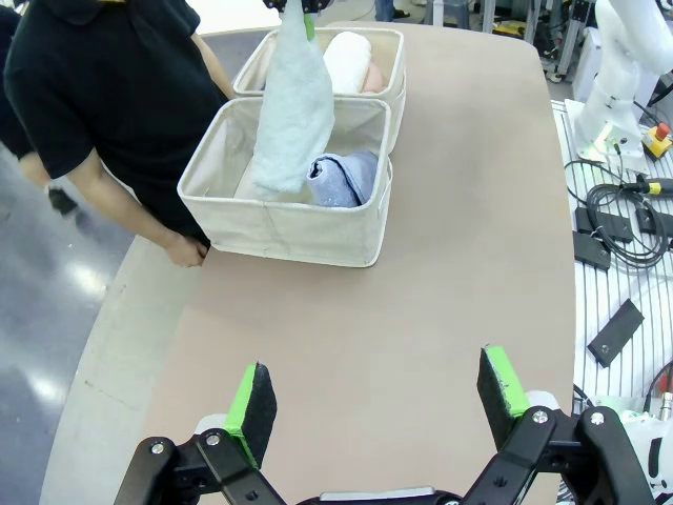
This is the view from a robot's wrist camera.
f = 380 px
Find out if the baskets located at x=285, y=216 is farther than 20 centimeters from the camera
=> yes
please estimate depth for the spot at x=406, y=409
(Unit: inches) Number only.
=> 18.3
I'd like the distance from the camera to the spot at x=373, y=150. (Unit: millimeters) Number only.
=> 646
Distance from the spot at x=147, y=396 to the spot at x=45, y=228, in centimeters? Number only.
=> 146.1
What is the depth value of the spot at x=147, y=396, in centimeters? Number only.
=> 136.3
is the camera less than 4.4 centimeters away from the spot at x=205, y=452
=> no
